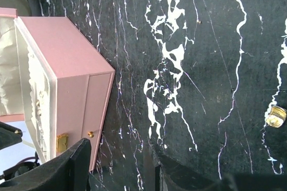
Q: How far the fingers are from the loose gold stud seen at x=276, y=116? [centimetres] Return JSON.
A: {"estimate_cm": 10.4}
